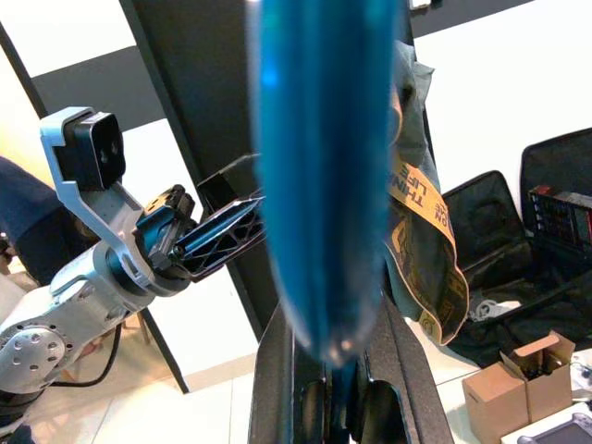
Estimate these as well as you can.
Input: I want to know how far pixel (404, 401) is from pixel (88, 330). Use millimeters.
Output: 248 mm
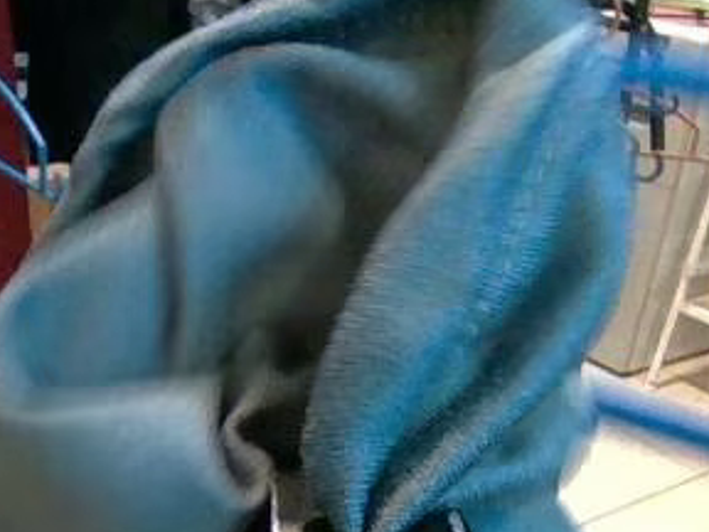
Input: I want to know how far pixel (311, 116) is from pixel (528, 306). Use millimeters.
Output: 41 mm
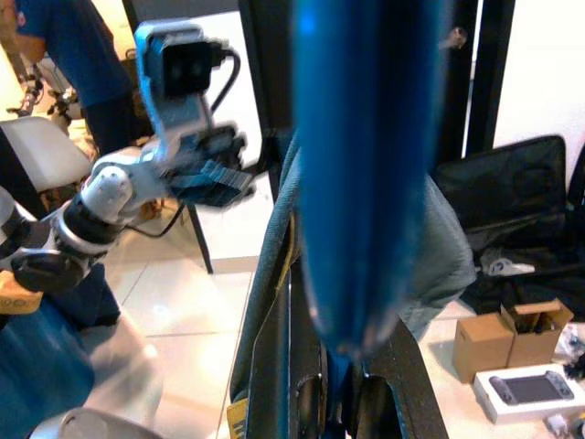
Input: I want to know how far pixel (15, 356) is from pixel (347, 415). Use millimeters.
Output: 714 mm
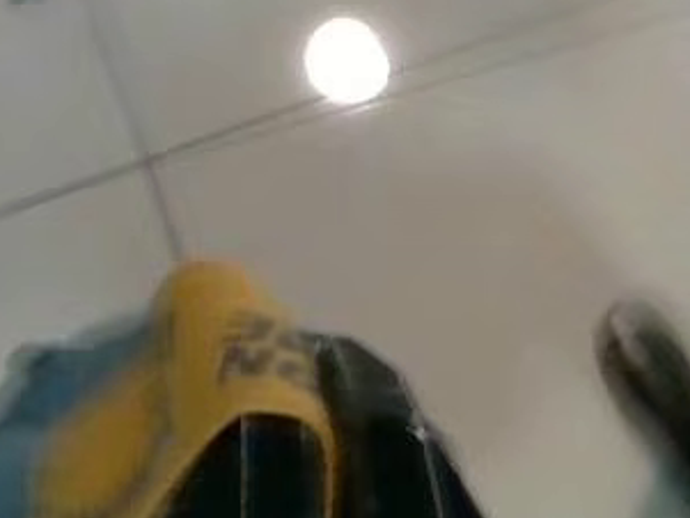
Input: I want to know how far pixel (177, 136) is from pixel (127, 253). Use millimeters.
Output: 114 mm
